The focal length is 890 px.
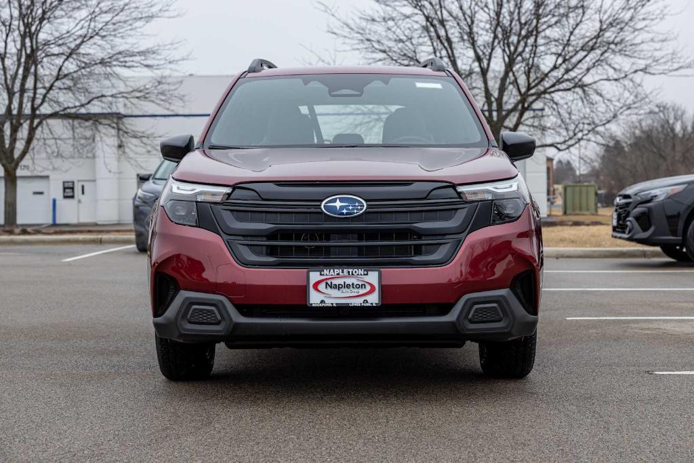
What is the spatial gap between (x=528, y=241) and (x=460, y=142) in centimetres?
111

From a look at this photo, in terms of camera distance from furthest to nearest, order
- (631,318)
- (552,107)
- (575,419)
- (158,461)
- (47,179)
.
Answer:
1. (47,179)
2. (552,107)
3. (631,318)
4. (575,419)
5. (158,461)

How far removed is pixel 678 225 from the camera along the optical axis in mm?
12234

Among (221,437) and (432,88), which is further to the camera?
(432,88)

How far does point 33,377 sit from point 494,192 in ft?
9.62

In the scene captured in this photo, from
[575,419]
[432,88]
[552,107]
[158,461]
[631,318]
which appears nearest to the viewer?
[158,461]

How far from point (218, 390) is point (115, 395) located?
553 millimetres

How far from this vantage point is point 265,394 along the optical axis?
4.85m

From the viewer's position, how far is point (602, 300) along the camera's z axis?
9086 mm

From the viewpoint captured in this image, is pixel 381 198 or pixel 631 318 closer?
pixel 381 198

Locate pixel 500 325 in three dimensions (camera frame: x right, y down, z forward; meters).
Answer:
(0.78, 0.47, 4.50)

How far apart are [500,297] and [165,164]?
12.2m

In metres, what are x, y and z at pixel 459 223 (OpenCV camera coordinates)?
(0.56, -0.04, 4.45)

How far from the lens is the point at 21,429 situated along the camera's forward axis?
13.5 feet

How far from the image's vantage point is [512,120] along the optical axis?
92.9ft

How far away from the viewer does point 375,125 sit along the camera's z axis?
5.91 m

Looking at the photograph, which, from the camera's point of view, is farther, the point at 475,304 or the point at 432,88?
the point at 432,88

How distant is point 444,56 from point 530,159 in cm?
1241

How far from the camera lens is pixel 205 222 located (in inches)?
177

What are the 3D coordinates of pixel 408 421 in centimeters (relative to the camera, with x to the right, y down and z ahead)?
(29, 90, 423)

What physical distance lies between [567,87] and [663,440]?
71.1 ft

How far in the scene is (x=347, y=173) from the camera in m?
4.53

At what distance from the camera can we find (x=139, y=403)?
15.2 feet
